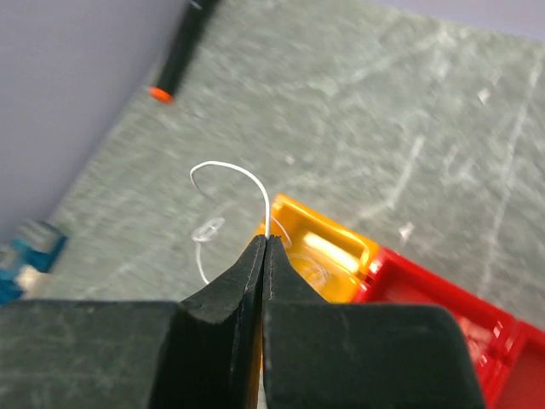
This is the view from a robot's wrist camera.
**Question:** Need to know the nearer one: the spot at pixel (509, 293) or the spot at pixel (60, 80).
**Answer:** the spot at pixel (509, 293)

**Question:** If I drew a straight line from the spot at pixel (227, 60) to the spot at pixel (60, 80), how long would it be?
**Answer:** approximately 0.263 metres

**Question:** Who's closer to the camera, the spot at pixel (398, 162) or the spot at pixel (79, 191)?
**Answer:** the spot at pixel (398, 162)

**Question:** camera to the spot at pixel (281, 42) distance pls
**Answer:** approximately 0.527 metres

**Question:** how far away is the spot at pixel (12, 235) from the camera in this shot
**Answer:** approximately 0.555 metres

